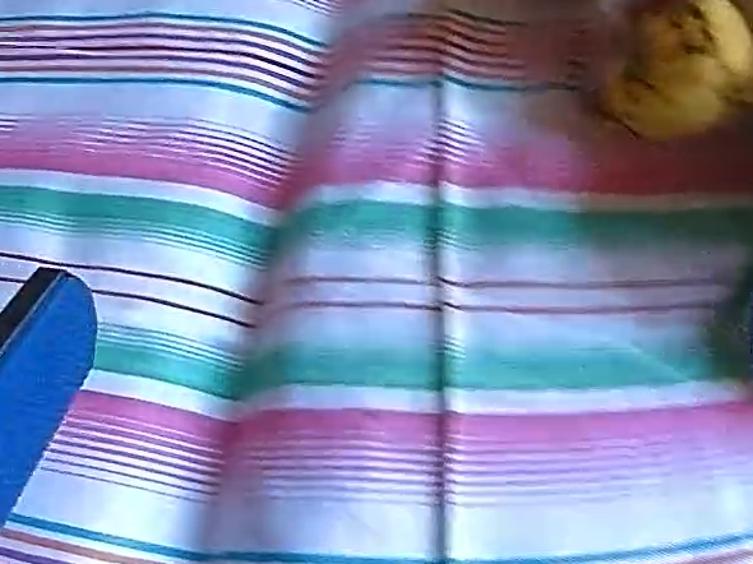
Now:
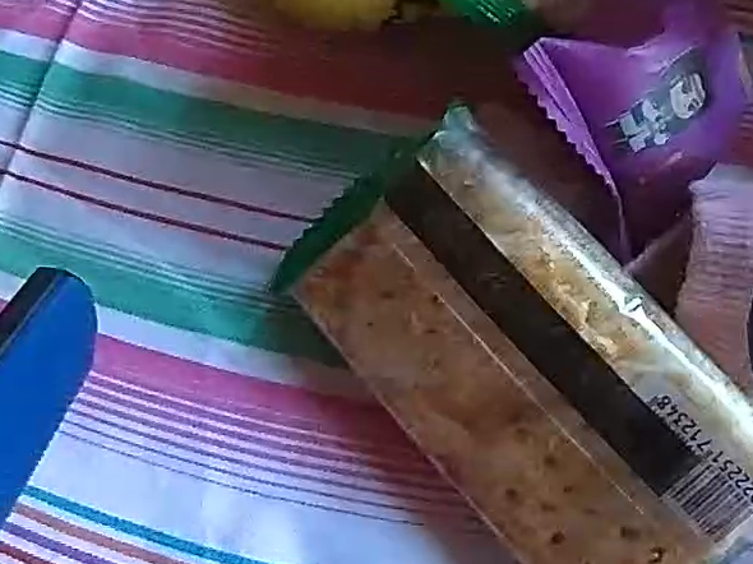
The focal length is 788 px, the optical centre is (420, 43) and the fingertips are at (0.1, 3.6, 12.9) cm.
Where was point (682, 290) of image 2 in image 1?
out of view
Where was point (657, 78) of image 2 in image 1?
out of view
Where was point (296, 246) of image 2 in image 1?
[723, 301]
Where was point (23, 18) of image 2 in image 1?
[383, 170]
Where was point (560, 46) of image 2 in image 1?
out of view
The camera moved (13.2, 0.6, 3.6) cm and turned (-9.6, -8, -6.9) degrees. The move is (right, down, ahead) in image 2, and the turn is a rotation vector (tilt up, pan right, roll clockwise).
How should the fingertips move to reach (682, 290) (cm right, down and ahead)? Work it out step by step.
In image 1: out of view, so can't triangulate
Estimated depth ~ 13.5 cm
Right of the camera ~ 4.8 cm
Down from the camera ~ 4.6 cm
Offset = (right, down, depth) - fingertips = (4.8, 4.6, 13.5) - (0.1, 3.6, 12.9) = (4.7, 1.0, 0.6) cm
If I closed now, would that point be between the fingertips? maybe
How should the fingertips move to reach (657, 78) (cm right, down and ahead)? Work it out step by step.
In image 1: out of view, so can't triangulate
Estimated depth ~ 15.4 cm
Right of the camera ~ 4.8 cm
Down from the camera ~ 0.7 cm
Offset = (right, down, depth) - fingertips = (4.8, 0.7, 15.4) - (0.1, 3.6, 12.9) = (4.7, -2.9, 2.5) cm
If I closed now, would that point be between the fingertips? no
